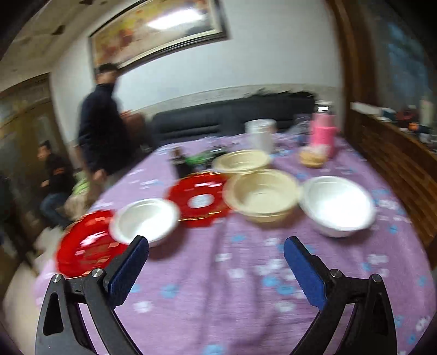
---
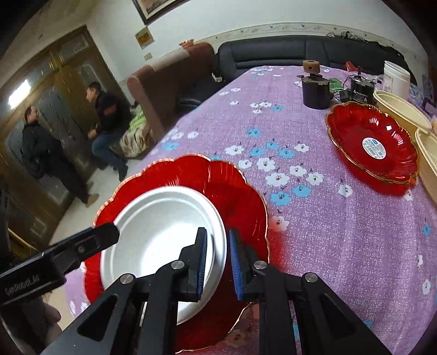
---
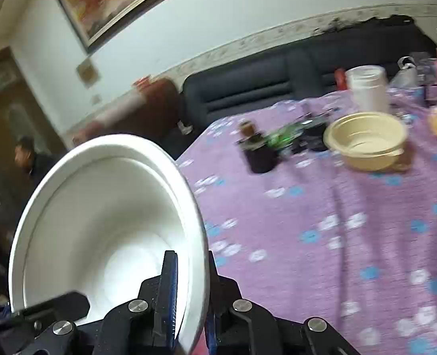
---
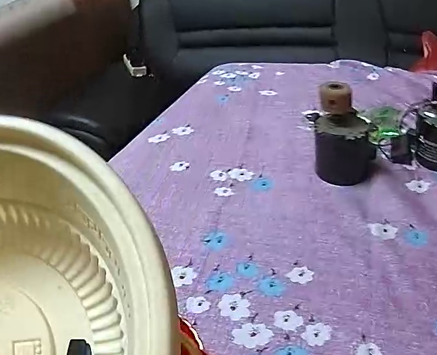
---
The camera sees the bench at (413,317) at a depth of 25.6 cm.
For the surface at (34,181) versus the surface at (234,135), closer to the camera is the surface at (34,181).
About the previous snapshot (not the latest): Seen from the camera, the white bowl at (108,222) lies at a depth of 15.1 cm.
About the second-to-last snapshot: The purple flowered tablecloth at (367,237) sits 24.8 cm from the camera.
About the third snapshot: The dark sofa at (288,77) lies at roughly 136.8 cm from the camera.
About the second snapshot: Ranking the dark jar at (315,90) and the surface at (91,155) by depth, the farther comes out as the surface at (91,155).
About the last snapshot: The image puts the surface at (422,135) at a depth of 39.9 cm.
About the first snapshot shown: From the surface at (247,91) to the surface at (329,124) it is 135.2 cm.
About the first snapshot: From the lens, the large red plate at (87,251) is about 27.6 cm away.
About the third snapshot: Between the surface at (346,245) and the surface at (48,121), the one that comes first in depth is the surface at (346,245).
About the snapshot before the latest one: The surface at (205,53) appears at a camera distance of 172.0 cm.
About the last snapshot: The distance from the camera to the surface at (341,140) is 37.4 cm.
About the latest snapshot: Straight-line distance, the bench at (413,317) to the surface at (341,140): 17.8 cm.
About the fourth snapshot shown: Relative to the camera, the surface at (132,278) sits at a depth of 9.2 cm.
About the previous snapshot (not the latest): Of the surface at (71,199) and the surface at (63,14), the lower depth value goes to the surface at (71,199).
